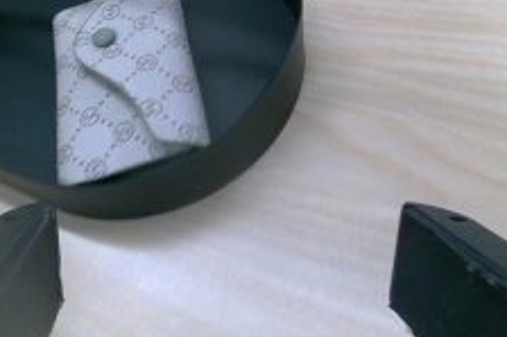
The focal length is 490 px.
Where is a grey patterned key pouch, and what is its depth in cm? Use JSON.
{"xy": [132, 121], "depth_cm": 19.3}
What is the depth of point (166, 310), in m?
0.178
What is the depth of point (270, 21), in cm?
22.3
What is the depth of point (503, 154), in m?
0.171
